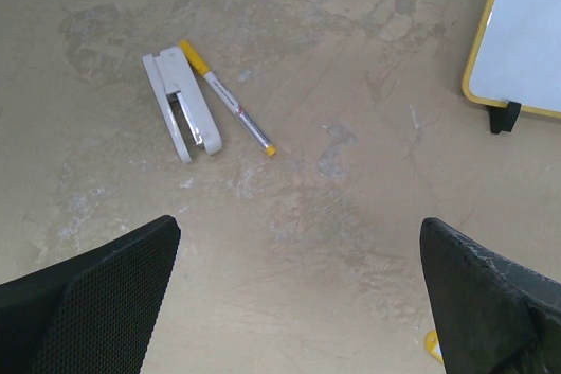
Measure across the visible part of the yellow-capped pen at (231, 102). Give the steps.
Actual span: about 14.2 cm
Edges: (180, 42), (275, 154)
Span in the image = sqrt((275 - 180)^2 + (154 - 42)^2) = 147 px
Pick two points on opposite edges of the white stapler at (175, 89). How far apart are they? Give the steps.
Actual span: about 9.3 cm
Edges: (161, 52), (199, 146)
Span in the image = sqrt((199 - 161)^2 + (146 - 52)^2) = 101 px
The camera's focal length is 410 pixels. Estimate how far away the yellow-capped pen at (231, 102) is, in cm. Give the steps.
Depth = focal length * actual span / span in the image = 410 * 14.2 / 147 = 39.6 cm
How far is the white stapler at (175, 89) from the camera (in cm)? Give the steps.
Depth = focal length * actual span / span in the image = 410 * 9.3 / 101 = 37.8 cm
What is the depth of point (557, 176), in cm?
44.8
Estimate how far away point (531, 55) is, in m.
0.405
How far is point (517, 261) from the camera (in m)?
0.421
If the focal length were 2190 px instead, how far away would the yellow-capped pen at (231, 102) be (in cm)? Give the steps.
Depth = focal length * actual span / span in the image = 2190 * 14.2 / 147 = 211.6 cm
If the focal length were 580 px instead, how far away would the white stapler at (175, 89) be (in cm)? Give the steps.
Depth = focal length * actual span / span in the image = 580 * 9.3 / 101 = 53.4 cm
